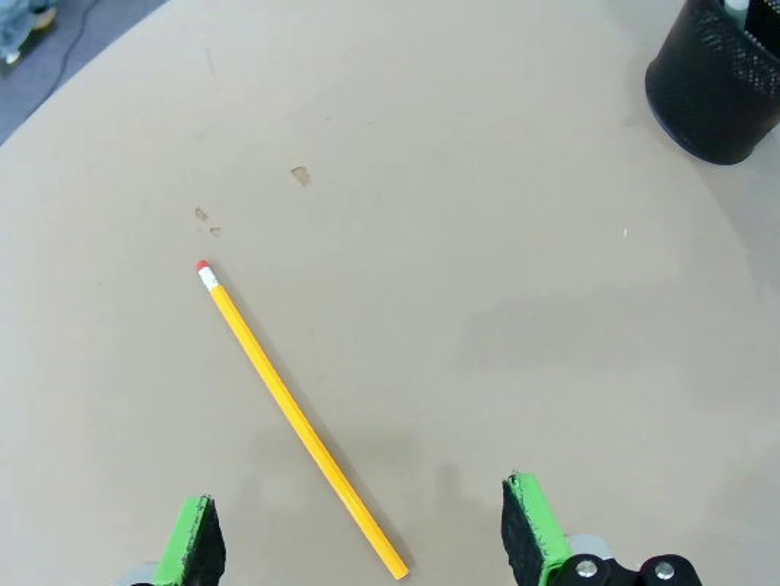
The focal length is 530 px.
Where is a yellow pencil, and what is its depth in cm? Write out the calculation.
Position in the image: (302, 419)
Endpoints: (198, 265), (403, 578)
Span in the image = √((403 − 198)² + (578 − 265)²) = 374 px
Real span ≈ 18.5 cm
Depth = focal length × real span / span in the image = 530 × 18.5 / 374 = 26.2 cm
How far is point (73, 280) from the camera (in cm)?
28.1
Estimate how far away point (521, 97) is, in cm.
25.0
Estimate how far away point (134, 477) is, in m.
0.263
